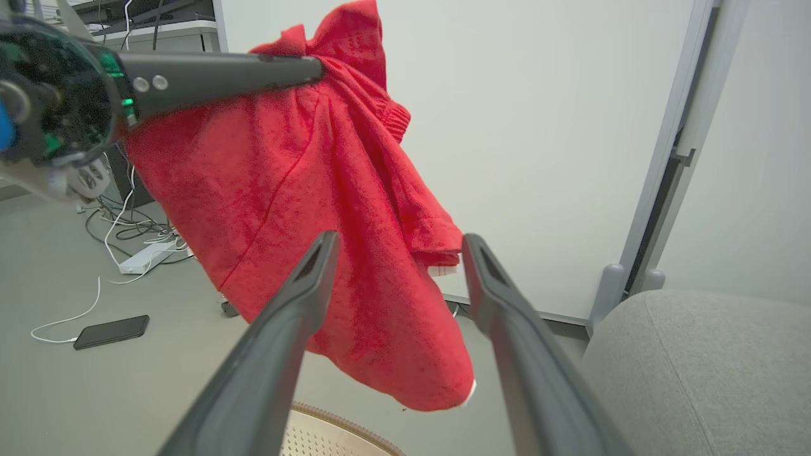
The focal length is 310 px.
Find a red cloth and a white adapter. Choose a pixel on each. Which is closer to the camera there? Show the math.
Red cloth: at (274, 166), depth: about 14.0 cm
White adapter: at (147, 258), depth: about 110.1 cm
Depths: 14.0 < 110.1
Answer: red cloth
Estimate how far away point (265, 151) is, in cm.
13.9
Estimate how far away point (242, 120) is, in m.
0.138
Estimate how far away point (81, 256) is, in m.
1.161
